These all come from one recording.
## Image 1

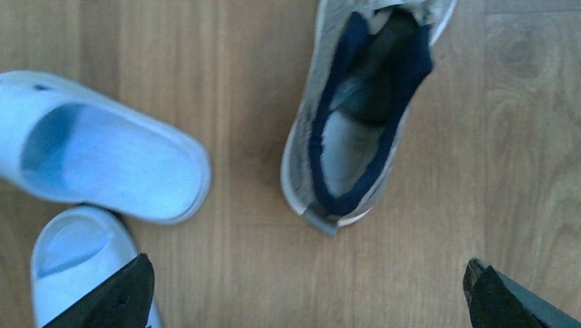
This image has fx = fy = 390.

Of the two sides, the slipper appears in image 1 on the left.
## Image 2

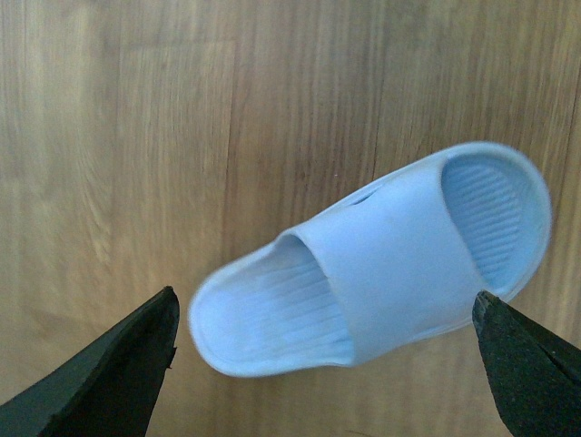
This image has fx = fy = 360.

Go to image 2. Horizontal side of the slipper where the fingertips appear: left
